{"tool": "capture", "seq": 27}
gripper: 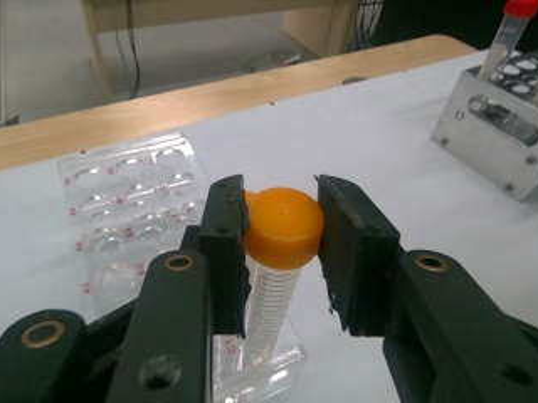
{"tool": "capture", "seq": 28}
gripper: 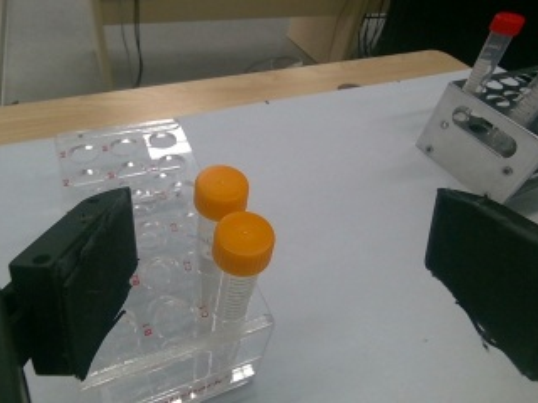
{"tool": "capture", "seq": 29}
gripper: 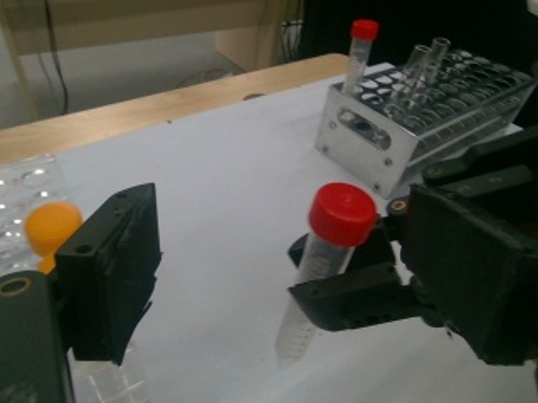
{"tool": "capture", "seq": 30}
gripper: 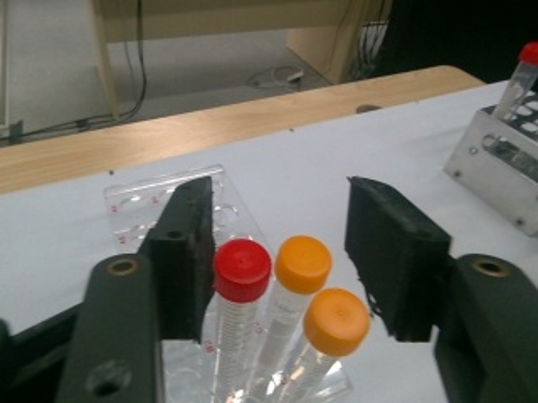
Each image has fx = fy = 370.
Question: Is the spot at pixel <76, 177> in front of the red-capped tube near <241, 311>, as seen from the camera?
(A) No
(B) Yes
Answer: A

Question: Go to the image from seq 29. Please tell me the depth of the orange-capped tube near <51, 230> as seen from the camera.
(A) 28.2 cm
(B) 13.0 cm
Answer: B

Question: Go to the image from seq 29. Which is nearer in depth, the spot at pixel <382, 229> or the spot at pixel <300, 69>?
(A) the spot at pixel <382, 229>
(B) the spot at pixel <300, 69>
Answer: A

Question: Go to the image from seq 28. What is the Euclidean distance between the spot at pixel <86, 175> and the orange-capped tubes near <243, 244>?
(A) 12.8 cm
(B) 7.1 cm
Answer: A

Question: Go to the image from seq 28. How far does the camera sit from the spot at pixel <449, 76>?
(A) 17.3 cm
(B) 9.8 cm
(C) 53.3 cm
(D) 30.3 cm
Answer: C

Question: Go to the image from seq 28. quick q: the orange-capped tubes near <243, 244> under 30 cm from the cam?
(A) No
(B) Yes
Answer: B

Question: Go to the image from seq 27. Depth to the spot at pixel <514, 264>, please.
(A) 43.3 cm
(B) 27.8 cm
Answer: B

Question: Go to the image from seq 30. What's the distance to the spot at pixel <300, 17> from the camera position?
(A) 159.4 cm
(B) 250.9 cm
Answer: A

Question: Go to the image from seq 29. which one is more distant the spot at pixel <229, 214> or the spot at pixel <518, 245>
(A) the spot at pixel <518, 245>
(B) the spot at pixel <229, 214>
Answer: B

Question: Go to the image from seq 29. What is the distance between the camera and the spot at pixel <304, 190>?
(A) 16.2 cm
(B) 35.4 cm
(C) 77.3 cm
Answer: B

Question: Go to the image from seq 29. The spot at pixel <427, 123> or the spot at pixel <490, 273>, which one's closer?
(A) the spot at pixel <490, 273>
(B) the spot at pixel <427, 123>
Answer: A

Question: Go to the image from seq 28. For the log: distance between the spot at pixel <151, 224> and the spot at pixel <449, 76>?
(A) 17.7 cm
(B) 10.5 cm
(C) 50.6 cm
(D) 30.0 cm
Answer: C

